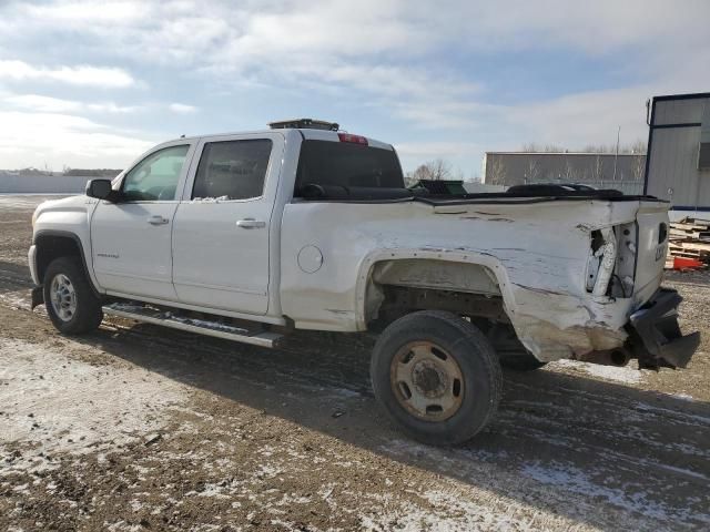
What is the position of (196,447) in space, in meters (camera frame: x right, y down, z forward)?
(-1.00, 1.15, 3.52)

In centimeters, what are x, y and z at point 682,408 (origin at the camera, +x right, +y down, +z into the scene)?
(248, 108, 421)

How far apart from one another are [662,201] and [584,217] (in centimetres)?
123

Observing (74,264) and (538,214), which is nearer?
(538,214)

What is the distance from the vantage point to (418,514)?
2.82m

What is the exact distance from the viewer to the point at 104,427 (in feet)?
12.4

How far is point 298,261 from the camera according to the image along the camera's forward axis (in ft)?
13.1

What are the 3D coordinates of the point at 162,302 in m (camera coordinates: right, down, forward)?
(-1.76, 0.33, 5.10)

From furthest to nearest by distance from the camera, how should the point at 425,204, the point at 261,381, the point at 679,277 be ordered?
the point at 679,277, the point at 261,381, the point at 425,204

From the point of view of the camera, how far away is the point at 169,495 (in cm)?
296

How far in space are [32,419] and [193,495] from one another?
1684 millimetres

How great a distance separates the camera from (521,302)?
321cm

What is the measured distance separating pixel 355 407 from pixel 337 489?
3.82ft

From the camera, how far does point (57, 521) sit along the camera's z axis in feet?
9.00

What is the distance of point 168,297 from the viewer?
500 centimetres

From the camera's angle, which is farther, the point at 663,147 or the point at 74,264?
the point at 663,147

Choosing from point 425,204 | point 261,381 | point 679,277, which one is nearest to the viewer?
point 425,204

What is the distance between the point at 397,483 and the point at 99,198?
157 inches

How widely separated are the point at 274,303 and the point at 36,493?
1895mm

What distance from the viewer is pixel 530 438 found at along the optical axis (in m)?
3.69

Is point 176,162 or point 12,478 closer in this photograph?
point 12,478

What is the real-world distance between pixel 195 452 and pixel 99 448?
0.62 m

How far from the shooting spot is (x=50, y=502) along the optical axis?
290cm
